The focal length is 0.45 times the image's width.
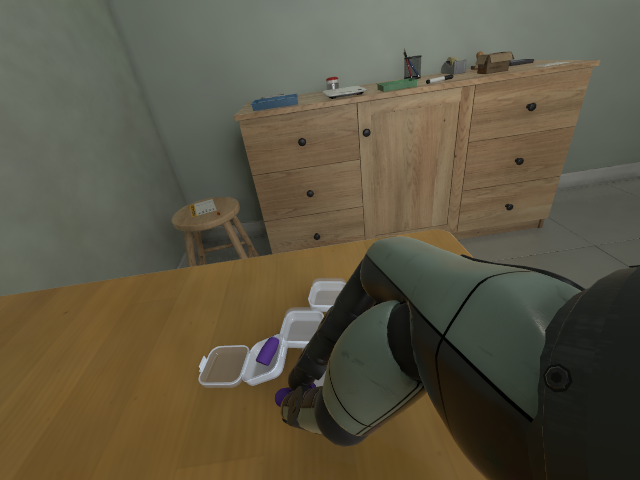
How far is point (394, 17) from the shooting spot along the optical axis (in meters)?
1.467

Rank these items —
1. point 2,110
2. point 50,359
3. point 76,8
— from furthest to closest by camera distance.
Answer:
point 76,8, point 2,110, point 50,359

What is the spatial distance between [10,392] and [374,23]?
5.854 ft

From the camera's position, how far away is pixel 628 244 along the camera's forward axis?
1448 millimetres

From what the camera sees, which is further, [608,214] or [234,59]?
[608,214]

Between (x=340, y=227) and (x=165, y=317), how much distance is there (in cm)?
124.9

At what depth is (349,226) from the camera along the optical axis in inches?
60.09

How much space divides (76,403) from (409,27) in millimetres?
1841

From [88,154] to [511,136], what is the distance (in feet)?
5.674

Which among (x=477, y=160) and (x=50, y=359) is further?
(x=477, y=160)

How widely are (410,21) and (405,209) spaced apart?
36.40 inches

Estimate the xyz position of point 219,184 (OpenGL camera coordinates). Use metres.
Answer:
(-0.610, 0.337, -1.823)

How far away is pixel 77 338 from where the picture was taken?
0.994ft

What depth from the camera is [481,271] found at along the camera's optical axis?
0.242 feet

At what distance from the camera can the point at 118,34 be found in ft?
4.581

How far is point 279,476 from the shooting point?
180 millimetres

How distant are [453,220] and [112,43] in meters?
1.806

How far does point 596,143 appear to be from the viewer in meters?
1.888

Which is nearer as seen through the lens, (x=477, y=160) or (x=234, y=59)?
(x=477, y=160)

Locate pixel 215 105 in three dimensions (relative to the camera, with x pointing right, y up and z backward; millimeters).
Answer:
(-557, 717, -1601)

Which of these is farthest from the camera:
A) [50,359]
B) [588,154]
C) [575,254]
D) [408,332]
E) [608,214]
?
[588,154]

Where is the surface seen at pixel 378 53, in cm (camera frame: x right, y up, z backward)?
(30.0, 95.6, -154.0)

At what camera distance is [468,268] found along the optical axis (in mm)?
78
